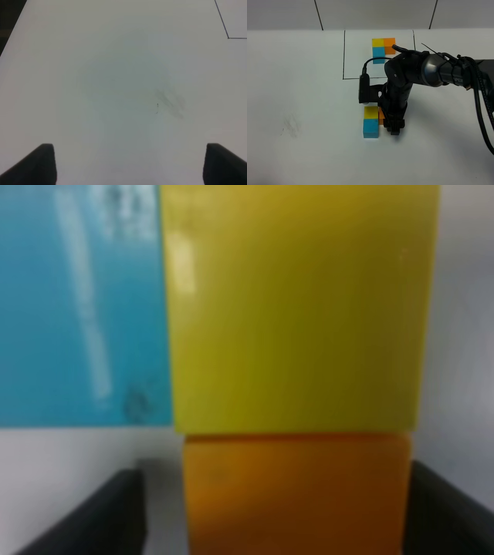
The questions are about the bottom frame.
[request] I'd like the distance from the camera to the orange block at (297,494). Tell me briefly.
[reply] 9cm, roughly.
